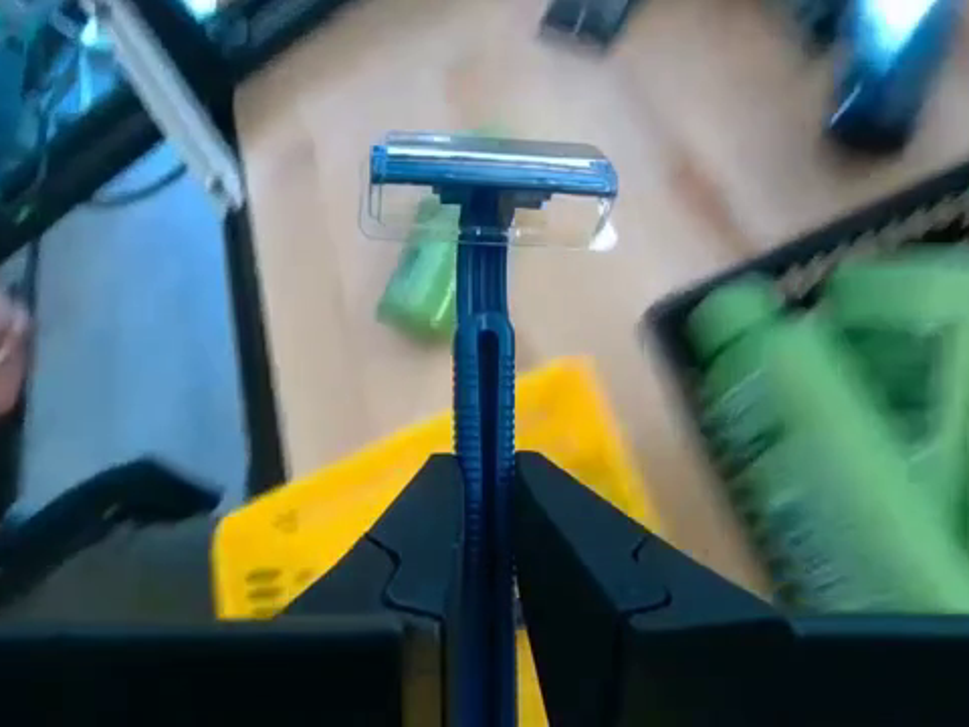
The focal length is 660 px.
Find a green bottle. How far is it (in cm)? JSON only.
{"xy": [869, 552], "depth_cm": 14.1}
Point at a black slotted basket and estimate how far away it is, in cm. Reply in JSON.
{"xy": [963, 209], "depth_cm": 17.4}
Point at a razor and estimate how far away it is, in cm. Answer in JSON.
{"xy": [501, 178], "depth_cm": 9.8}
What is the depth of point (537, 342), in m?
0.270
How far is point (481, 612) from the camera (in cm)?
9.5
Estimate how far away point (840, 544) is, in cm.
14.4
